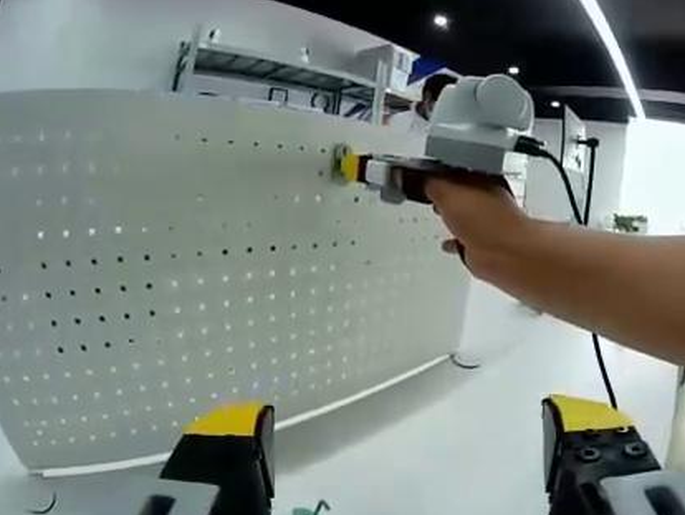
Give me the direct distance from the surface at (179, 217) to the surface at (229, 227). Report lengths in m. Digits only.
0.050
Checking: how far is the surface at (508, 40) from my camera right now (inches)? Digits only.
121.8
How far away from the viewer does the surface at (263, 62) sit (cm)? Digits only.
212.2
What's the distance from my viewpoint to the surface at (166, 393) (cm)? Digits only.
30.9
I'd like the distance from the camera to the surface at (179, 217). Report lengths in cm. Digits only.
28.8
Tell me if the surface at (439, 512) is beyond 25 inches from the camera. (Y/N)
N
